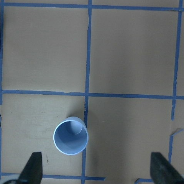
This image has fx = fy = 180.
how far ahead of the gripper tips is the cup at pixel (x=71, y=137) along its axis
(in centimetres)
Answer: 31.4
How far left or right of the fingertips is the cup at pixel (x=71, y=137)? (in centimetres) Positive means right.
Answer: -4.1
